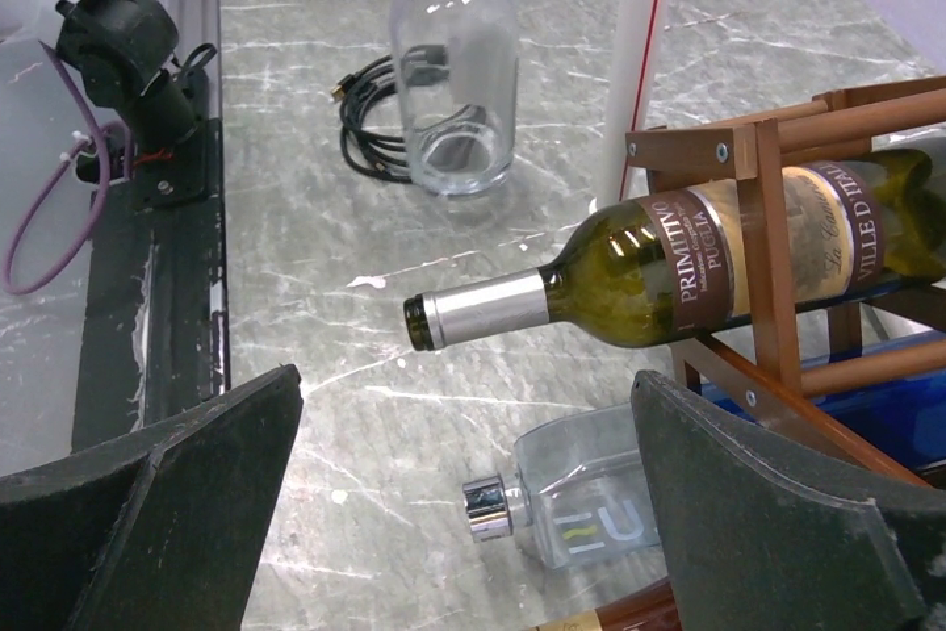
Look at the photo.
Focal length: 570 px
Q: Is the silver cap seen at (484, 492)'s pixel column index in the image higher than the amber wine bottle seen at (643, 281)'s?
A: no
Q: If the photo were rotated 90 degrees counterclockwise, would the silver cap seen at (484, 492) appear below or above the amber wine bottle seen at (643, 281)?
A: below
